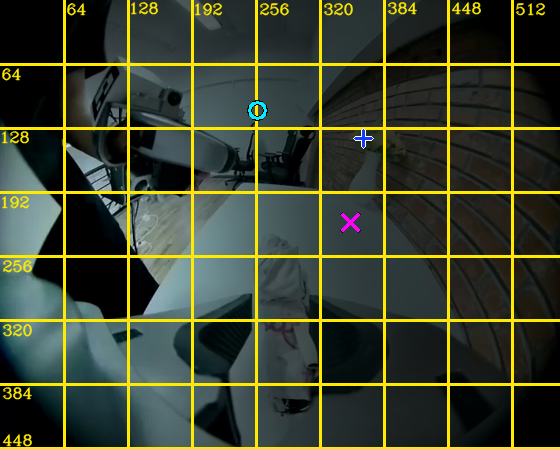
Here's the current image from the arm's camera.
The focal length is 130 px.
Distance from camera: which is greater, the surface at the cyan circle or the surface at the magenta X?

surface at the cyan circle

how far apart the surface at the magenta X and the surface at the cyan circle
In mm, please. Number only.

2680

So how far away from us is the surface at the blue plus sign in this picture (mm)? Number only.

363

